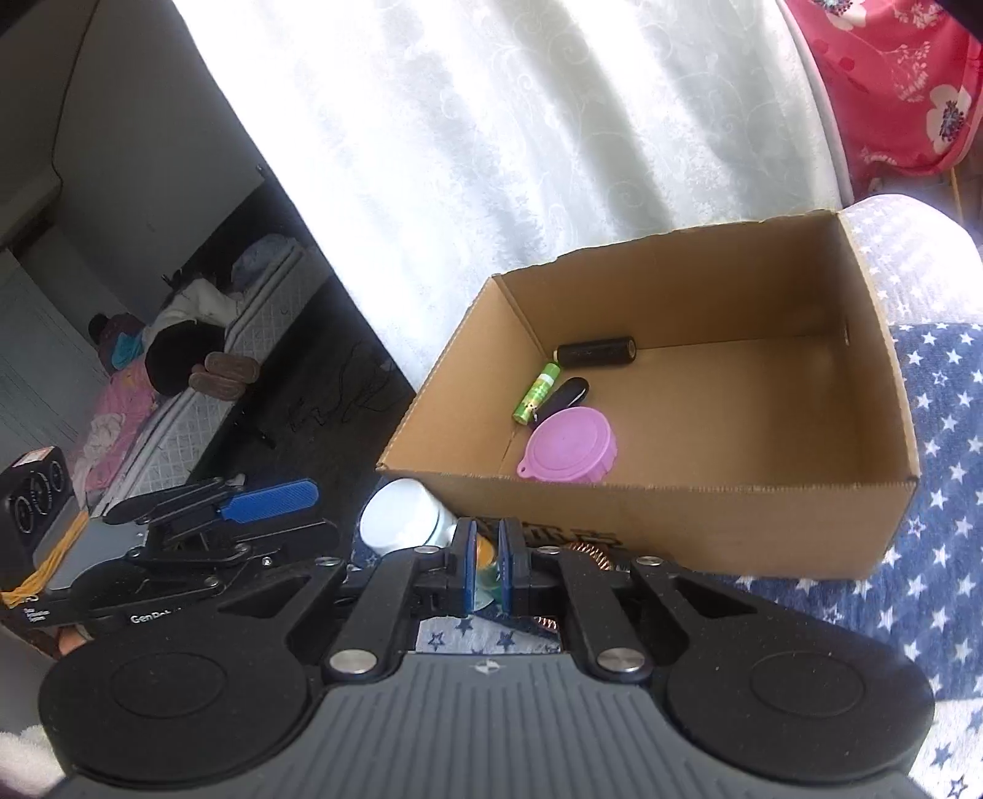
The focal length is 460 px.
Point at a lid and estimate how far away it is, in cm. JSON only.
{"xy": [569, 446], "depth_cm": 34.4}
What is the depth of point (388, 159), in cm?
48.4
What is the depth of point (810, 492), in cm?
14.3
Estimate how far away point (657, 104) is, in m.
0.732
